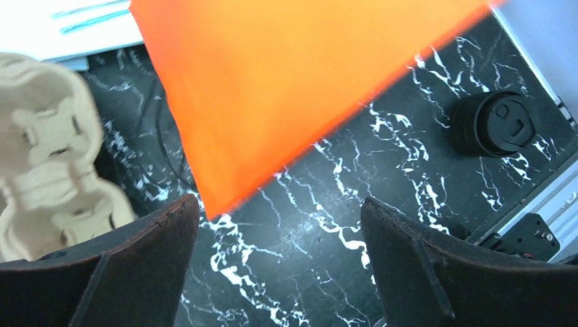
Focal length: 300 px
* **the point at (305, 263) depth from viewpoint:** 388 mm
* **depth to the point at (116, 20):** 318 mm
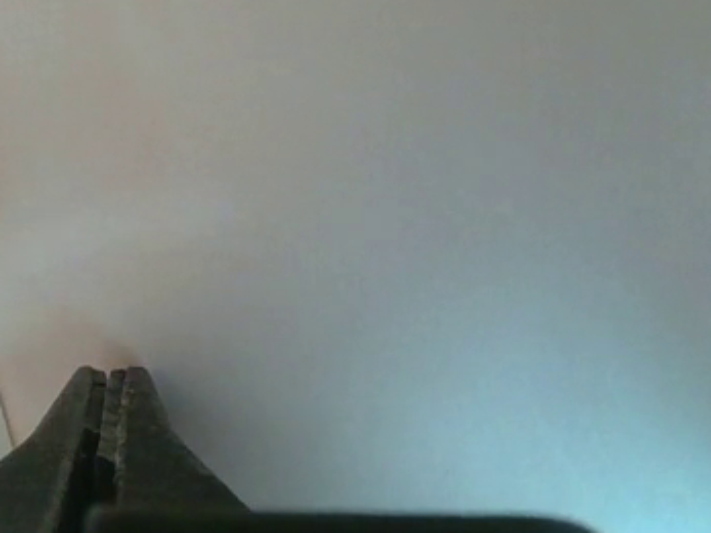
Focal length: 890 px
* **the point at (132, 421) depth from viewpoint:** 110 mm
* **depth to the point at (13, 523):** 76 mm
